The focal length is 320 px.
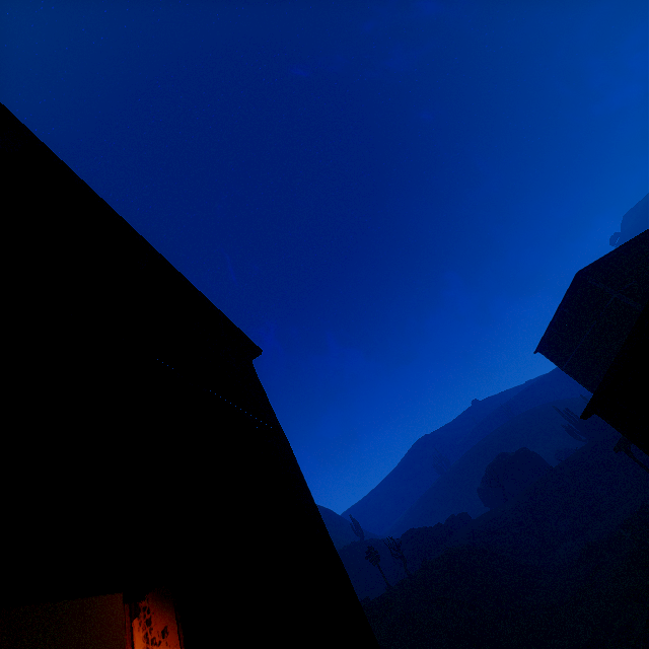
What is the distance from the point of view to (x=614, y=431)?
36500mm

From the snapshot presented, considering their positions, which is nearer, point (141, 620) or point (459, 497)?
point (141, 620)

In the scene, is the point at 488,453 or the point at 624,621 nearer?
the point at 624,621

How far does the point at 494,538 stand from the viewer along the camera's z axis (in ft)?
112

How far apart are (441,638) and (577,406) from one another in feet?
213

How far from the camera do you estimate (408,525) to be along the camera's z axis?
255 feet

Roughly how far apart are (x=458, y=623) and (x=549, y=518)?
20.2m

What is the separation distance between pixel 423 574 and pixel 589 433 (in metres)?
31.8

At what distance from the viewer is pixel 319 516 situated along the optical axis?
457 centimetres

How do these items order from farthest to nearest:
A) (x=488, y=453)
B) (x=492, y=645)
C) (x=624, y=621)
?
(x=488, y=453), (x=492, y=645), (x=624, y=621)

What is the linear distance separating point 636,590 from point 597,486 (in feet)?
76.7

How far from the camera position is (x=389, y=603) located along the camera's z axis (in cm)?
2248

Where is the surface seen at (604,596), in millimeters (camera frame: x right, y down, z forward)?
(13298, 12914, 15391)

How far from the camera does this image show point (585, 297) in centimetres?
1936

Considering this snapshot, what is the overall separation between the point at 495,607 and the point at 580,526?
16155 mm

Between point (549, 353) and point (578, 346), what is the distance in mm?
2751

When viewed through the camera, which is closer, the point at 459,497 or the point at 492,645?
the point at 492,645

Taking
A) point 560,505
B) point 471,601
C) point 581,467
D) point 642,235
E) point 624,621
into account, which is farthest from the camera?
point 581,467

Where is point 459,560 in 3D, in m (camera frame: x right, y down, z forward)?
(10.92, 19.02, 26.17)

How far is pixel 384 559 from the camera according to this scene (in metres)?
46.6

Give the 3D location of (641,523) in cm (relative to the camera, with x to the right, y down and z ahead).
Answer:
(1965, 1236, 2012)

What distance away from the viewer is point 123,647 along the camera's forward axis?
14.8 ft

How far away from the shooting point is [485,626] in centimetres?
1906
